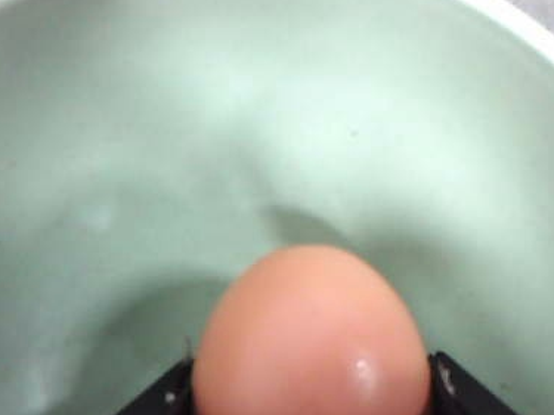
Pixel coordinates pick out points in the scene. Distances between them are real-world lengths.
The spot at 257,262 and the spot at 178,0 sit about 0.05 metres from each other.
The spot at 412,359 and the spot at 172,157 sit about 0.06 metres from each other.
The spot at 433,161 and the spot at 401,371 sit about 0.04 metres from each other.
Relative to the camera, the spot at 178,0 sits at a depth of 0.11 metres.
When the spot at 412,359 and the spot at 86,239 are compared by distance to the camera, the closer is the spot at 412,359.
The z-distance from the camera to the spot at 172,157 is 0.13 metres.
